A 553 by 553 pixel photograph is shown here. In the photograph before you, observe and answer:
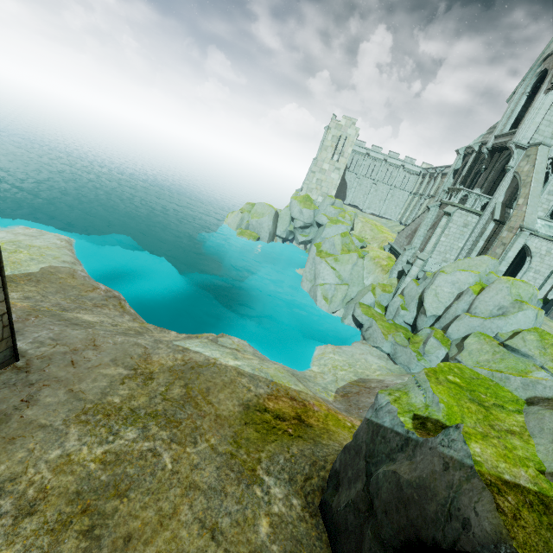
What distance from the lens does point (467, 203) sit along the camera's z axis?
24031mm

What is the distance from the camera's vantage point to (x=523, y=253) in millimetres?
27219

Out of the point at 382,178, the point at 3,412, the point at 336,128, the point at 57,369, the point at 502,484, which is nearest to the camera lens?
the point at 502,484

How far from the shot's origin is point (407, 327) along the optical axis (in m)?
23.9

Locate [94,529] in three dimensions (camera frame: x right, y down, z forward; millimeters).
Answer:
(-3631, 5045, 5520)

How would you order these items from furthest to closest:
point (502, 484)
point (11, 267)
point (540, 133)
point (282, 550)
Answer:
point (540, 133) → point (11, 267) → point (282, 550) → point (502, 484)

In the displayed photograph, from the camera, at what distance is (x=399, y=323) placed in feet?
78.8

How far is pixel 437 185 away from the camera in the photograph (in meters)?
46.7

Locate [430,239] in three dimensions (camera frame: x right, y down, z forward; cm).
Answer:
(1417, -337, 2541)

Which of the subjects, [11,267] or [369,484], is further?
[11,267]

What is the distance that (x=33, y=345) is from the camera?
29.8 ft

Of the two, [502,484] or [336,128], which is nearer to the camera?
[502,484]

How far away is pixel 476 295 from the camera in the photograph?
1812 centimetres

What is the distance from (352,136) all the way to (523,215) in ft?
100

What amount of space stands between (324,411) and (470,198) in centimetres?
2325

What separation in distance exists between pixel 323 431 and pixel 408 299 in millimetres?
18278

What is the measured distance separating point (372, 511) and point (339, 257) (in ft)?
83.3

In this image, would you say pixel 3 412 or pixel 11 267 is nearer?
pixel 3 412

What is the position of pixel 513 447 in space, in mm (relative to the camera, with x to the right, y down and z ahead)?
(4048, 2912, 4719)

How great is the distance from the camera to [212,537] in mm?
5969

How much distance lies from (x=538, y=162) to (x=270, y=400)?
25341mm

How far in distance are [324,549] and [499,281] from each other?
1757 centimetres

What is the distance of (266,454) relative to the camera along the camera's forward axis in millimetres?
7879
